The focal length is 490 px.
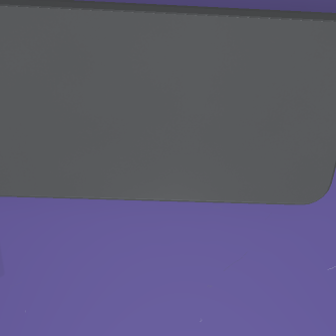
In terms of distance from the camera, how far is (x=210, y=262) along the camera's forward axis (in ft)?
0.741

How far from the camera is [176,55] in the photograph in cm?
17.4

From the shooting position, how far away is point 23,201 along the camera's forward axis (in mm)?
205

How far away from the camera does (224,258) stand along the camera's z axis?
0.739 feet

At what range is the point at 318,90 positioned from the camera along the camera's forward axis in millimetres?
183
